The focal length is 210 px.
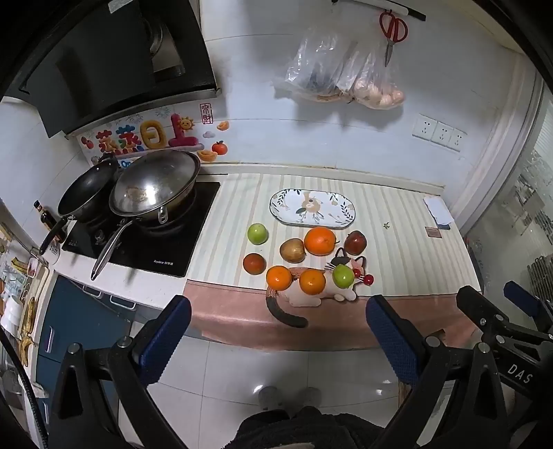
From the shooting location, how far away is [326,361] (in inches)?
41.98

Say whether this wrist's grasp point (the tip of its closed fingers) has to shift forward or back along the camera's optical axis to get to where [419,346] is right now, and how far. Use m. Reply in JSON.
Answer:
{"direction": "back", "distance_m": 0.067}

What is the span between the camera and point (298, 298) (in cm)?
51.4

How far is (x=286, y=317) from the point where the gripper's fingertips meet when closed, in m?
0.390

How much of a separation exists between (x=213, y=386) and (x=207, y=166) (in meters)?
1.172

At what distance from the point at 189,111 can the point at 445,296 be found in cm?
106.4

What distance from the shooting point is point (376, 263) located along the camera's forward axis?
1.888ft

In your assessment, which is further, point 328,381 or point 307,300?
point 328,381

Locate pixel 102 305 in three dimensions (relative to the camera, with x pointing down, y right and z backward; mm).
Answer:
(403, -989, -834)

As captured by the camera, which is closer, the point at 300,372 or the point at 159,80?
the point at 159,80

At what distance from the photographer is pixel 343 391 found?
0.943m

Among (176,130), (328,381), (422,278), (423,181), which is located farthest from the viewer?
(328,381)

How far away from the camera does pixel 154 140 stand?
708mm

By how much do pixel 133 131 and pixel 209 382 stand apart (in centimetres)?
134.7

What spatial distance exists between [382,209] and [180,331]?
2.527 feet

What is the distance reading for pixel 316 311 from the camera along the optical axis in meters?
0.491

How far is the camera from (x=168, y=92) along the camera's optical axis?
48.1 centimetres

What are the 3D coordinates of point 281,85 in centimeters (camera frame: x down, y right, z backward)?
(-43.6, 1.0, -51.3)

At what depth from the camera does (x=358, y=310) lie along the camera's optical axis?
49.0cm

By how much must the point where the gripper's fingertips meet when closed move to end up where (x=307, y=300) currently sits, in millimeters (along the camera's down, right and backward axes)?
(131, 75, -380)

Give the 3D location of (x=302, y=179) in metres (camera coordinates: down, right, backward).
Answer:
(-0.215, 0.097, -0.807)

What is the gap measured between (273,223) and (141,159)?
480mm

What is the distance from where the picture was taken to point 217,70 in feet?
1.633

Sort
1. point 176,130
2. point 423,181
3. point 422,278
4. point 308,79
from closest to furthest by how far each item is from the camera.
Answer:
point 308,79 → point 422,278 → point 176,130 → point 423,181

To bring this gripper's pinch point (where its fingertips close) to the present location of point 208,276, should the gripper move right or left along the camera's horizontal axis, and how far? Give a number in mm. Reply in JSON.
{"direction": "left", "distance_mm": 189}

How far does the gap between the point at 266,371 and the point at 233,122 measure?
4.059 feet
